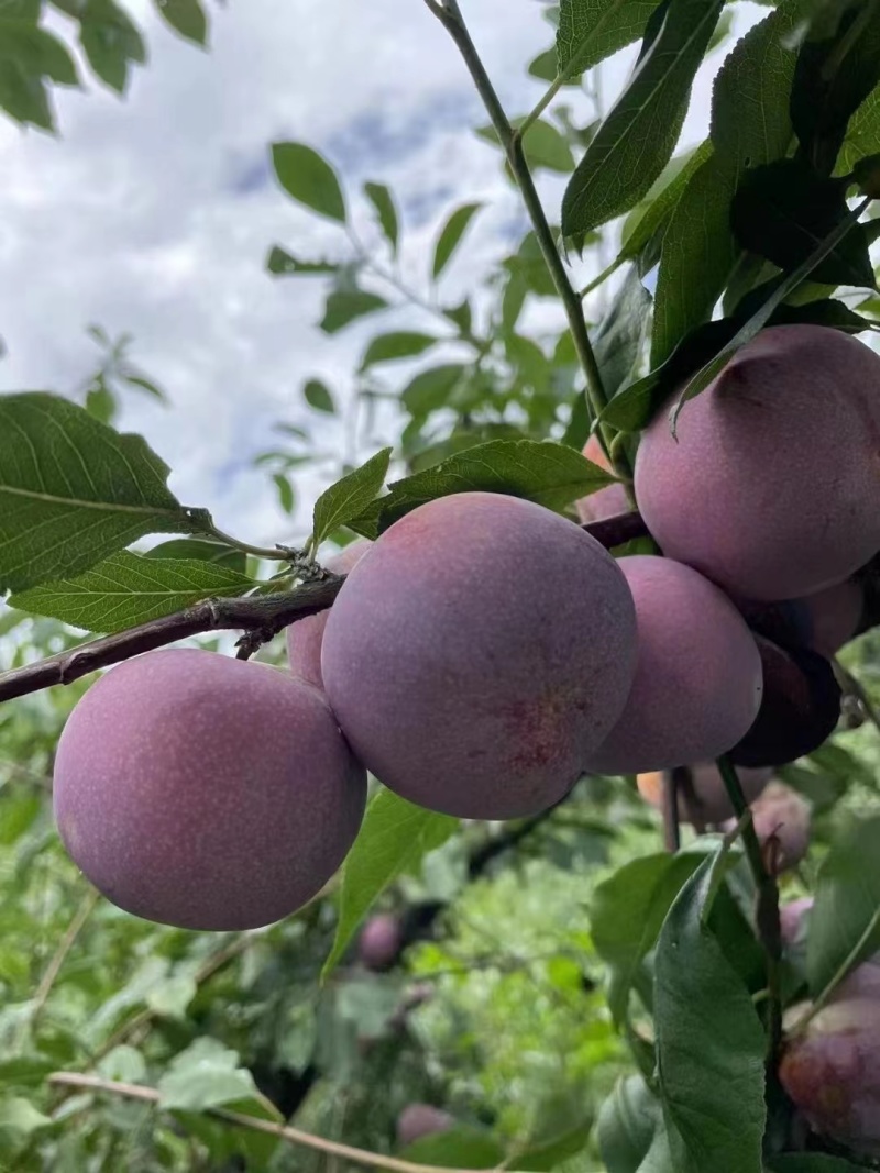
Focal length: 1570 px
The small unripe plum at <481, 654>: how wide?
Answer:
4.8 centimeters
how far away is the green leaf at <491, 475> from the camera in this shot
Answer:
26.2 centimeters
